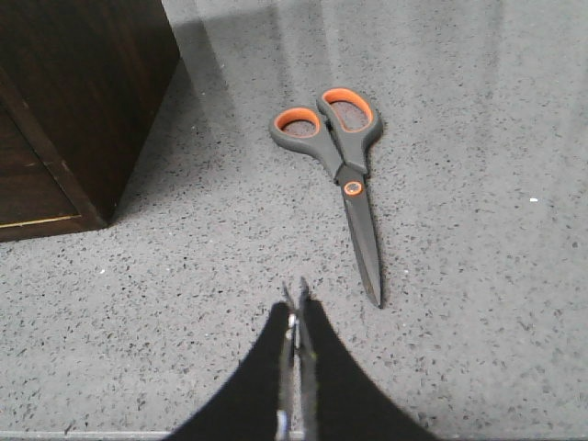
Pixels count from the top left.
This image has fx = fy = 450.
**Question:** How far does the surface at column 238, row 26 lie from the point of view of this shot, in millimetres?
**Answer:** ~520 millimetres

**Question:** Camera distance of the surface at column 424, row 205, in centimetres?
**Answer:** ~26.8 centimetres

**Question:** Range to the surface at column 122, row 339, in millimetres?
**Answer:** ~236 millimetres

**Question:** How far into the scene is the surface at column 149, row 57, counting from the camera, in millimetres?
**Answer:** ~387 millimetres

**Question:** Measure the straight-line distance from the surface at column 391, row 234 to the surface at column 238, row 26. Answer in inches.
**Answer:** ~14.5 inches

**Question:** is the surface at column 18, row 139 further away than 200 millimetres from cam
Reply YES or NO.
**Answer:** YES

